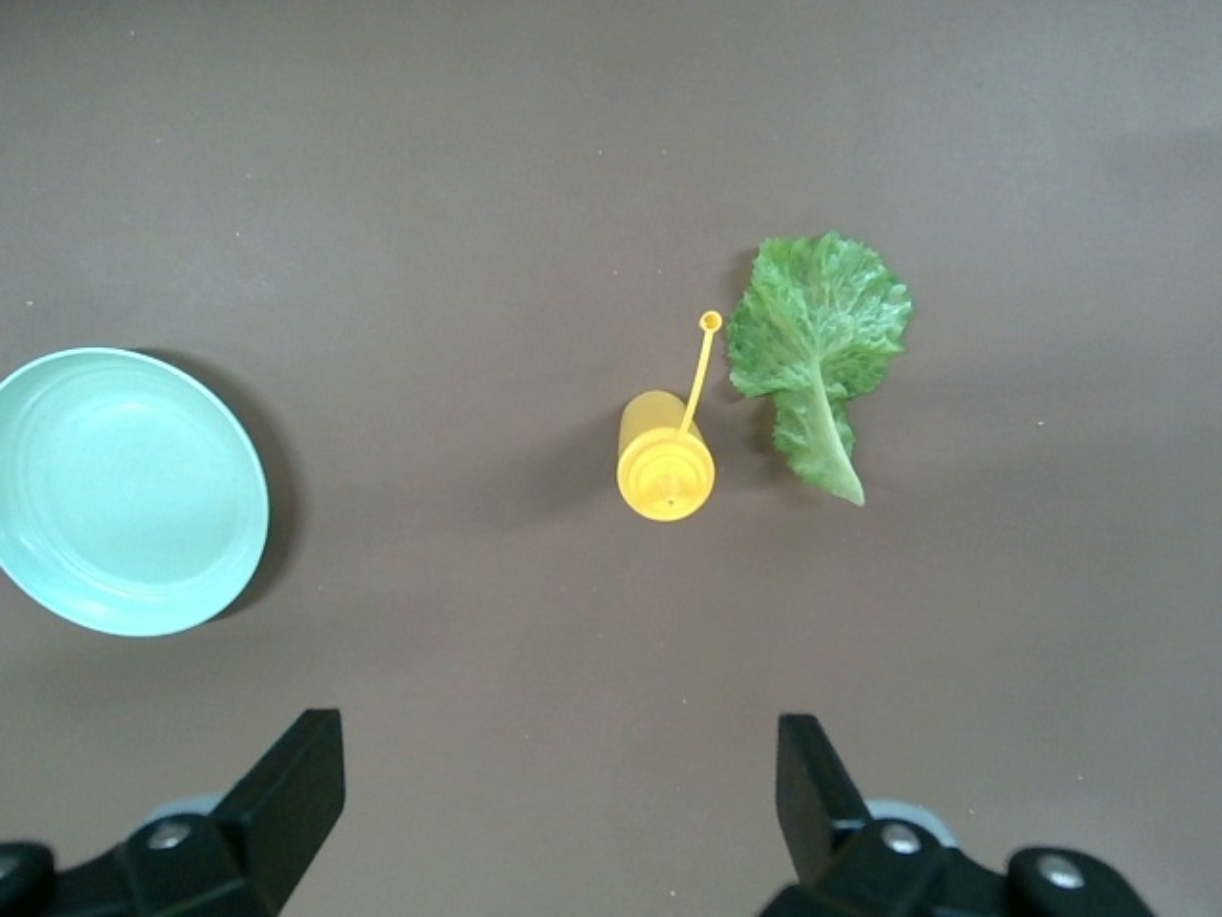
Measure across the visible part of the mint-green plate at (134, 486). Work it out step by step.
True size ≈ 19.6 cm
Edges: (134, 354), (134, 635)
Apparent size = 635 - 354 = 281 px
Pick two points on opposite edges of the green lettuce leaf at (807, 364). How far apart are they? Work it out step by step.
True size ≈ 13.9 cm
Edges: (785, 453), (840, 238)
Apparent size = √((840 - 785)² + (453 - 238)²) = 222 px
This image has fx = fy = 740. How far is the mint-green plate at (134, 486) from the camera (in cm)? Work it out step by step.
Distance = focal length · true size / apparent size = 740 · 19.6 / 281 = 51.6 cm
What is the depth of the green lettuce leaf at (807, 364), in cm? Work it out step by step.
Distance = focal length · true size / apparent size = 740 · 13.9 / 222 = 46.3 cm
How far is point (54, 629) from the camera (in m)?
0.535
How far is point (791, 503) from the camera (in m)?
0.508
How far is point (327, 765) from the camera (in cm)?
14.4
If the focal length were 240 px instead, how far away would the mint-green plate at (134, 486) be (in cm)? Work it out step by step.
Distance = focal length · true size / apparent size = 240 · 19.6 / 281 = 16.7 cm
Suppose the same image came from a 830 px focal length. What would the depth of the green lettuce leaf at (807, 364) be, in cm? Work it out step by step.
Distance = focal length · true size / apparent size = 830 · 13.9 / 222 = 52.0 cm
